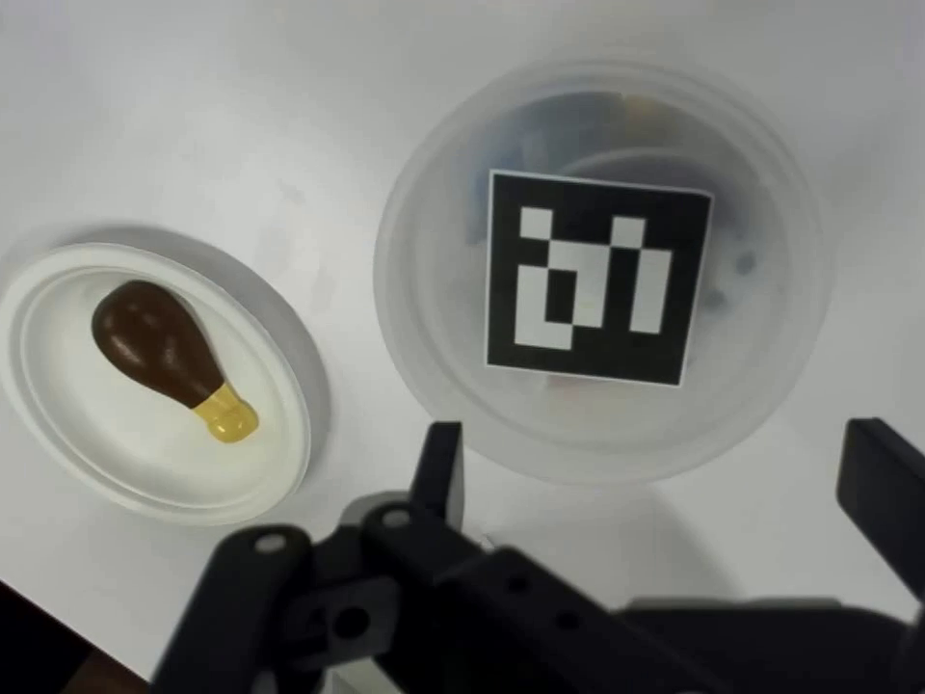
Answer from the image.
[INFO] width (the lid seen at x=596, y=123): 11.9 centimetres
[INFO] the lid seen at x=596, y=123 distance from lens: 17.3 centimetres
